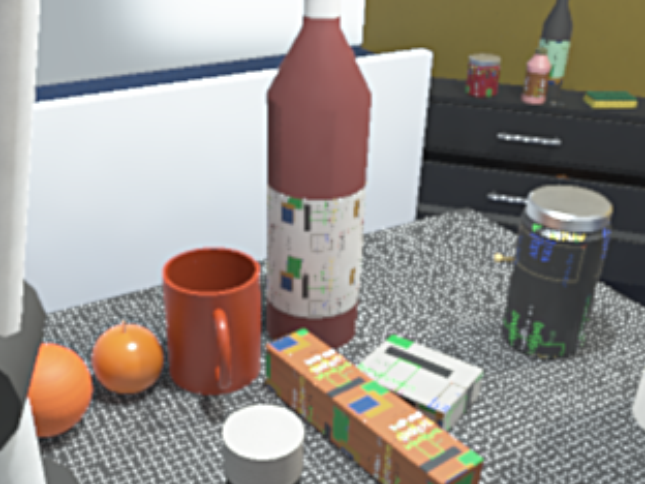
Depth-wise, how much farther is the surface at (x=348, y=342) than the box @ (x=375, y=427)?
about 17.0 centimeters

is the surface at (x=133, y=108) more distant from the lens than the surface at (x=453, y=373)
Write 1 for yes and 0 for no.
1

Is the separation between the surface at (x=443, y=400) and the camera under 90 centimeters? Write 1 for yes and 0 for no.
1

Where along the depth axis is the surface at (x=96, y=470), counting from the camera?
about 57.9 centimeters

